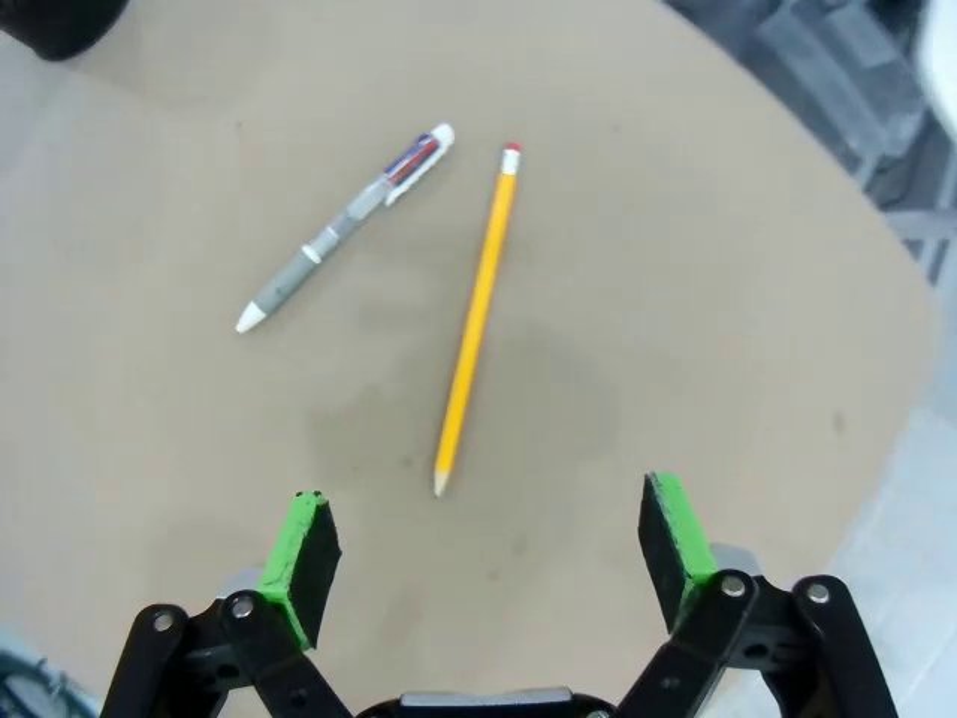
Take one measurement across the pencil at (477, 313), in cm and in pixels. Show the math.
Physical size: about 18.3 cm
Endpoints: (437, 495), (515, 142)
Apparent size = sqrt((515 - 437)^2 + (495 - 142)^2) = 362 px
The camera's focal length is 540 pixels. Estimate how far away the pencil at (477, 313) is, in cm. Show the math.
Distance from the camera = focal length * physical size / apparent size = 540 * 18.3 / 362 = 27.3 cm
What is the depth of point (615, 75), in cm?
26.0
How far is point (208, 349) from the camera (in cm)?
25.0
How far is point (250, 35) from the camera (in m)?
0.23
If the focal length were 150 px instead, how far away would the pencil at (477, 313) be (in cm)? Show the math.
Distance from the camera = focal length * physical size / apparent size = 150 * 18.3 / 362 = 7.6 cm
